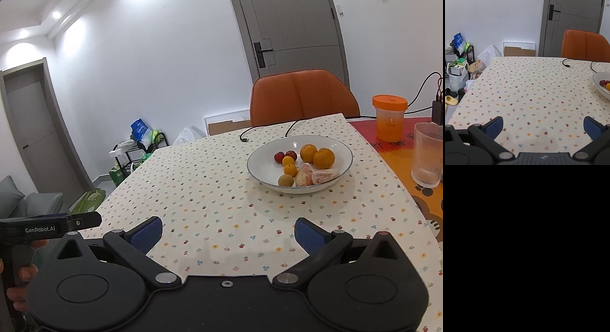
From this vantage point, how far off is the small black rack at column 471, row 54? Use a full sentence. The distance from the camera to the small black rack at column 471, row 54 comes out to 1.87 m.
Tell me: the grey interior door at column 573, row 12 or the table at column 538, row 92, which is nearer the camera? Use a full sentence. Weighing the grey interior door at column 573, row 12 against the table at column 538, row 92 for camera distance, the nearer is the table.
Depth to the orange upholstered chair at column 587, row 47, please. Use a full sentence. The depth of the orange upholstered chair at column 587, row 47 is 0.84 m.
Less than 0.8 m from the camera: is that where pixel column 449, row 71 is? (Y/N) N
